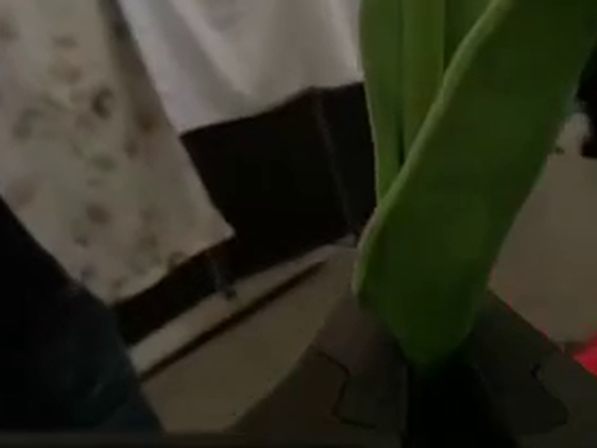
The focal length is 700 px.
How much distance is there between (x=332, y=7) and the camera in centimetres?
240.1

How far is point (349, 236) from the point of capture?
9.011 ft

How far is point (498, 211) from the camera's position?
7.5 cm

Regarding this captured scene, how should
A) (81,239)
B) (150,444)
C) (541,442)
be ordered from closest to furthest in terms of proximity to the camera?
(150,444), (541,442), (81,239)

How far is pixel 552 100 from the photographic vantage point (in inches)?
2.84

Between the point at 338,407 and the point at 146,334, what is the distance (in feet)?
8.06

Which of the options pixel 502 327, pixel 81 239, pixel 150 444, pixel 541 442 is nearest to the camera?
pixel 150 444

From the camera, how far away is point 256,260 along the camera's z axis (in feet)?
8.43

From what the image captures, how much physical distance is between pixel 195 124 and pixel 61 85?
0.43m

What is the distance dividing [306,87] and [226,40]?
1.114ft

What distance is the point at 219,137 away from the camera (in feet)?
7.74

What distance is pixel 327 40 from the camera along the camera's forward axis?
242.5cm

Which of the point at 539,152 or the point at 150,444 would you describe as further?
the point at 539,152

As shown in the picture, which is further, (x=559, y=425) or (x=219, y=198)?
(x=219, y=198)

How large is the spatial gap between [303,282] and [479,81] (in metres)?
2.52

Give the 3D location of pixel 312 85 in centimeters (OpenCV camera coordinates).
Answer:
(5.2, -48.6, 244.6)

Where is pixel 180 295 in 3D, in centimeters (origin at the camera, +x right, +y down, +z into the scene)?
(-39.8, 24.0, 246.8)

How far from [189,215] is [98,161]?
356 millimetres

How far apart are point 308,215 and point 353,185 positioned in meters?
0.22

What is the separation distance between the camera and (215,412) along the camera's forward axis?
2.06m

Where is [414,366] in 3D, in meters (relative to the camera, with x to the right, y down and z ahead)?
(0.014, 0.017, 0.084)

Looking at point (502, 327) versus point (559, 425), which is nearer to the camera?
point (559, 425)

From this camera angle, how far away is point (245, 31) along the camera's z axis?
2284 mm
